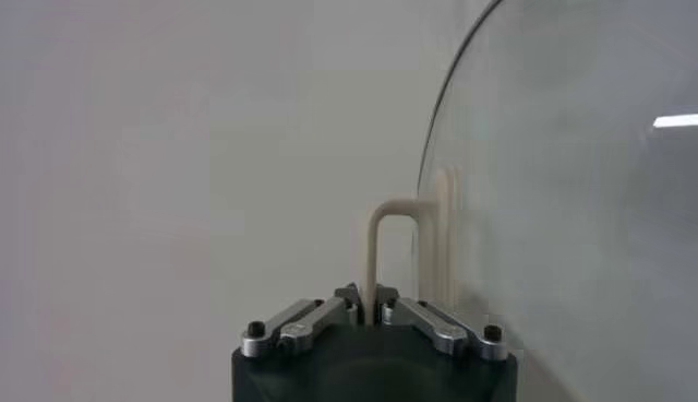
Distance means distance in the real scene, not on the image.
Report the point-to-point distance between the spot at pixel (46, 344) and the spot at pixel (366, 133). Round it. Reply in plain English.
Close to 25 inches.
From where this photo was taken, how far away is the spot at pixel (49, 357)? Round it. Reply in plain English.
Estimated at 23 inches.
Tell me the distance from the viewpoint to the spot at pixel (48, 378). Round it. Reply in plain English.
That's 24 inches.
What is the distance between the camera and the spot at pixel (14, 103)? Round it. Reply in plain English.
Around 23 inches.
